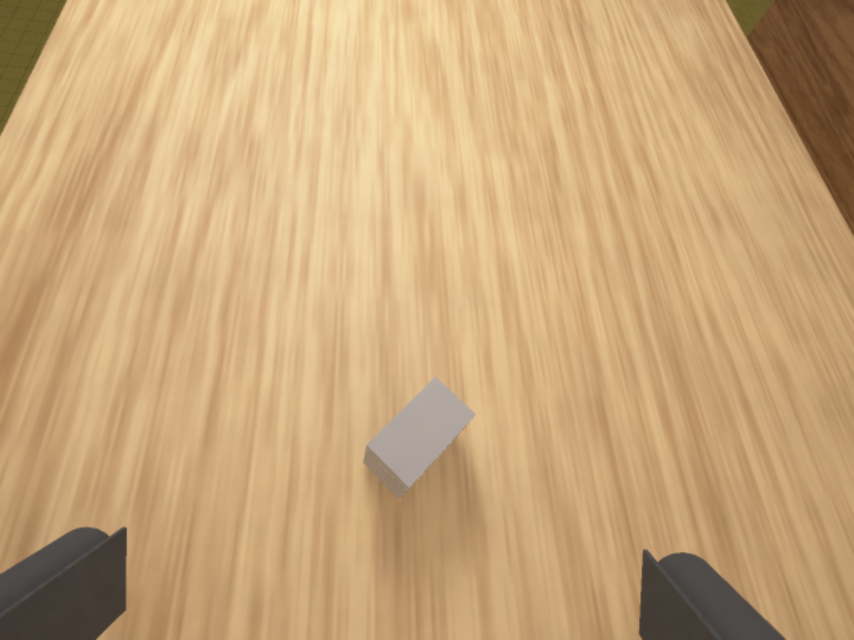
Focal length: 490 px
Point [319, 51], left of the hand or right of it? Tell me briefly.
Left!
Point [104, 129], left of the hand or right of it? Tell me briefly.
Left!
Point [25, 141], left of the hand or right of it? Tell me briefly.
Left!
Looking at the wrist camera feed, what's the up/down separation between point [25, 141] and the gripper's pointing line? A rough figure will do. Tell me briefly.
You need 0.16 metres up.
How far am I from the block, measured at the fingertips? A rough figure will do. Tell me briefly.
It's 0.13 metres.
